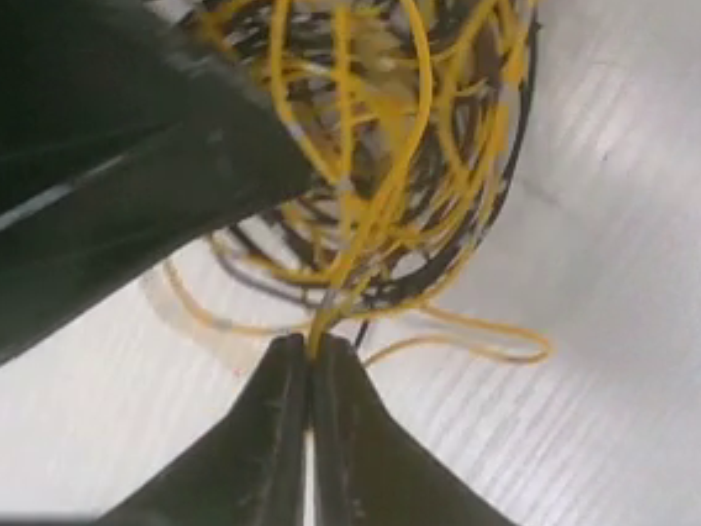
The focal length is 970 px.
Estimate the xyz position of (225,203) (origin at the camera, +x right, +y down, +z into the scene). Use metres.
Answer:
(-0.021, -0.010, 0.164)

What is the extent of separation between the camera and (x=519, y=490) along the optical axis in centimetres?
21.8

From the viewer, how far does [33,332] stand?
138 millimetres

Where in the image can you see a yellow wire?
(329, 287)

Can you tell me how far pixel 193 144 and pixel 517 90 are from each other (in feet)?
0.264

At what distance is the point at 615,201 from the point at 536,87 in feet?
0.096

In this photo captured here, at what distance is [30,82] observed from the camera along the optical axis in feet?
0.414

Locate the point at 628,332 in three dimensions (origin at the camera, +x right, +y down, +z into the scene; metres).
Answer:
(0.059, 0.015, 0.206)

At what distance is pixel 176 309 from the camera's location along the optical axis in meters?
0.241

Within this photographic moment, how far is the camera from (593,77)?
0.203m

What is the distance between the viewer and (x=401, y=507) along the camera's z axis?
0.084 m

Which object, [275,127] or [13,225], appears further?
[275,127]

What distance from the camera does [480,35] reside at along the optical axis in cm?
19.2

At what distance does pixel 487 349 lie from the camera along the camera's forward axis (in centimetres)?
21.6

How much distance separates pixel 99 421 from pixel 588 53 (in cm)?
15.2

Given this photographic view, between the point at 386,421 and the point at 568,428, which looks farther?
the point at 568,428

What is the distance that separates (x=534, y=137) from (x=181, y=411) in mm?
110

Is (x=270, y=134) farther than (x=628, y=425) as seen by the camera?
No
